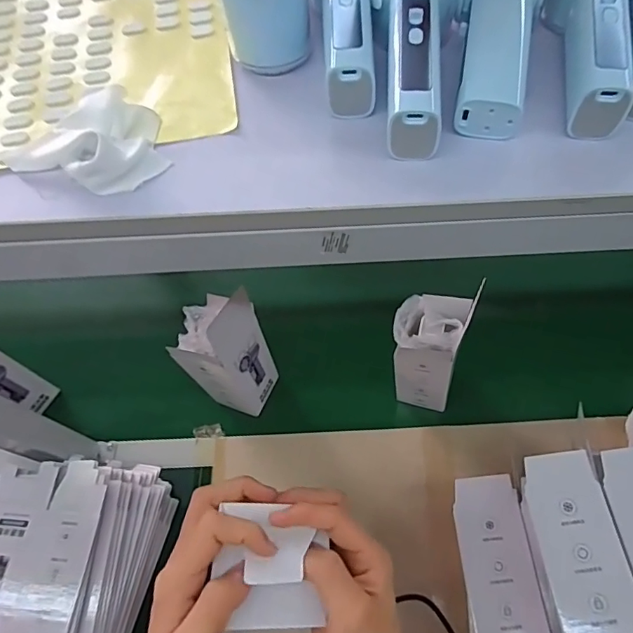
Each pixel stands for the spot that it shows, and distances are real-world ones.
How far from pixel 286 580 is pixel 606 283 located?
0.767m

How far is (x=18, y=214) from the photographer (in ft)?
1.048

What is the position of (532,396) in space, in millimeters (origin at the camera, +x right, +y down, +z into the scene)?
(435, 161, 940)

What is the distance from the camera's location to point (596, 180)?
0.949ft

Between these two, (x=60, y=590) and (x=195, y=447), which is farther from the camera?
(x=195, y=447)

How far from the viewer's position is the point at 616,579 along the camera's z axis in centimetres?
38.5

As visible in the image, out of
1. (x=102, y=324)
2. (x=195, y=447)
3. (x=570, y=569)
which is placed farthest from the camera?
(x=102, y=324)

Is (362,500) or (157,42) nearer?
(157,42)

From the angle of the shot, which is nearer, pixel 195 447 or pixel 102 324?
pixel 195 447

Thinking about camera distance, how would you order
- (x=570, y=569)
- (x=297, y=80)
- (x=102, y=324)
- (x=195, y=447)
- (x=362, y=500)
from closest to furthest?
1. (x=297, y=80)
2. (x=570, y=569)
3. (x=362, y=500)
4. (x=195, y=447)
5. (x=102, y=324)

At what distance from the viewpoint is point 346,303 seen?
862mm

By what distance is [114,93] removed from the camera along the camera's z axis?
347 millimetres

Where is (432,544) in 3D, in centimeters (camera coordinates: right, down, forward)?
(14.7, 28.6, 59.0)

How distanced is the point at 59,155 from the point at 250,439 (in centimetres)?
48.3

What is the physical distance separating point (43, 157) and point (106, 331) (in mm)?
528

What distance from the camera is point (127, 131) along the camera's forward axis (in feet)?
1.113

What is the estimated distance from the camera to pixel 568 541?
41.0 centimetres

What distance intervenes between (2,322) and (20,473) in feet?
0.798

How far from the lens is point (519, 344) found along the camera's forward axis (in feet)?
3.151

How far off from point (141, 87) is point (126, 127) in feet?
0.149

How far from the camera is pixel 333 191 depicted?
310 millimetres

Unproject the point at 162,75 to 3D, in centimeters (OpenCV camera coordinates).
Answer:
(-10.6, -17.0, 37.1)

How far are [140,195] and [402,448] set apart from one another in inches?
19.73
